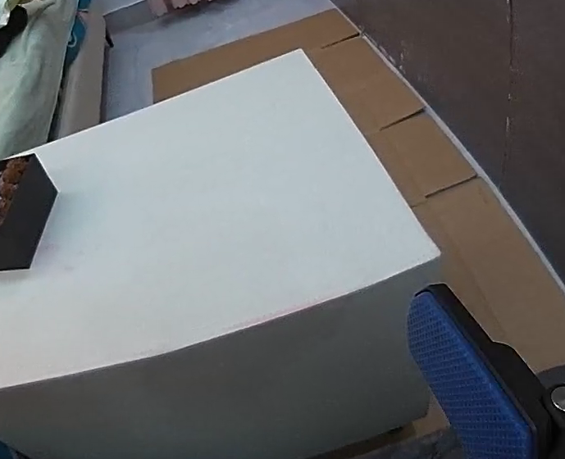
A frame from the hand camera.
### Estimate depth: the point at (x=253, y=173). Give it in inches.
19.0

### Figure out whether the point at (x=261, y=385) or the point at (x=63, y=33) is nearer the camera.
point at (x=261, y=385)

### Distance, the point at (x=382, y=109) to the point at (x=253, y=173) (inches)?
31.7

### Estimate the camera's range to the point at (x=235, y=24). Give it in inches.
67.3

### How far apart are the point at (x=261, y=385) and the point at (x=296, y=219) in real space, point to point (inches)?
5.8

### Do you think the point at (x=296, y=219) or the point at (x=382, y=109) is closer to the camera?
point at (x=296, y=219)

